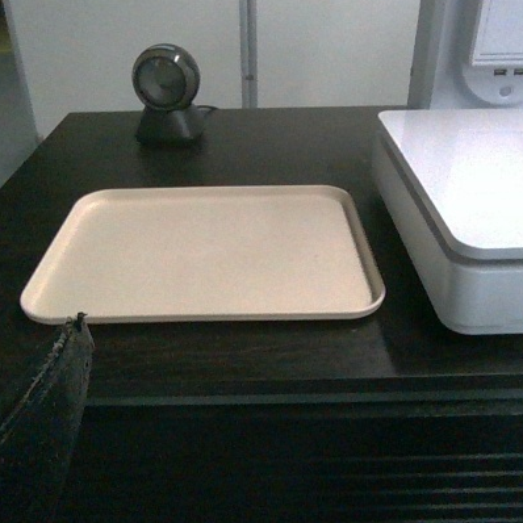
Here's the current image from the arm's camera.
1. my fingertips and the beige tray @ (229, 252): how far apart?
~41.0 centimeters
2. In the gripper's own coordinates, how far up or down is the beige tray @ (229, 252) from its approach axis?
down: 21.5 centimeters
